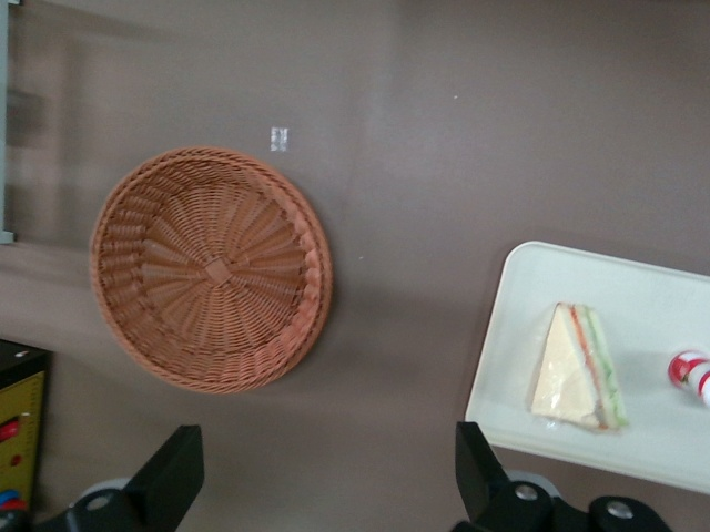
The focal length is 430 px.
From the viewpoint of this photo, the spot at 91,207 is 0.565 m away.
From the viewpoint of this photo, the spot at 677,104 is 0.489 m away.
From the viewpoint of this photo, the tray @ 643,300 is 0.520 m away.
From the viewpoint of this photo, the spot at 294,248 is 0.536 m away.
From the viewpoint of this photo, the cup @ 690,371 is 0.490 m away.
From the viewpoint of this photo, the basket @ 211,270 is 0.549 m away.
